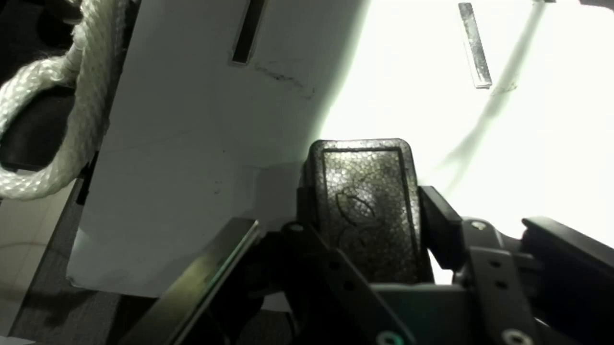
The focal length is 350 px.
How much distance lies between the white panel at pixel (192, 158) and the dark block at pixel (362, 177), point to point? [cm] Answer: approximately 9.6 cm
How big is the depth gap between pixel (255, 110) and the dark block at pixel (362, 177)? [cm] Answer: approximately 4.4 cm
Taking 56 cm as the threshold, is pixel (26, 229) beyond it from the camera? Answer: yes
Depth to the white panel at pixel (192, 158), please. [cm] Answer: approximately 19.5 cm
